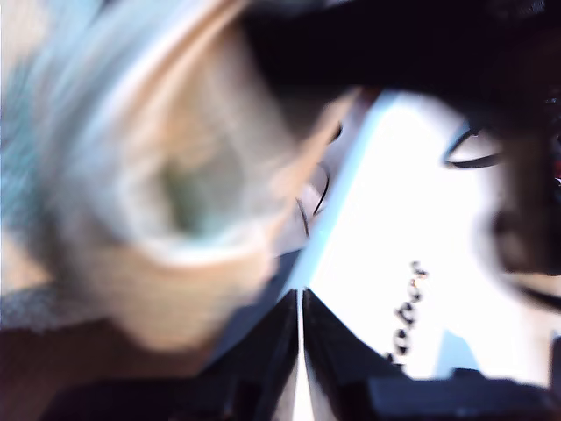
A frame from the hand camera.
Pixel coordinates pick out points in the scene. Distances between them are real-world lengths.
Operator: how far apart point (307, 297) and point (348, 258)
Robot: Approx. 8.8 centimeters.
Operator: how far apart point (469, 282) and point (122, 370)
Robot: Approx. 24.9 centimeters.
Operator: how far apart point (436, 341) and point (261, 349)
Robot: Approx. 19.2 centimeters.
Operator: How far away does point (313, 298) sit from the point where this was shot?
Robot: Approx. 12.1 centimeters.
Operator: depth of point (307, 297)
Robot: Approx. 12.3 centimeters.
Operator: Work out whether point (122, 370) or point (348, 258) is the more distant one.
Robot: Point (348, 258).
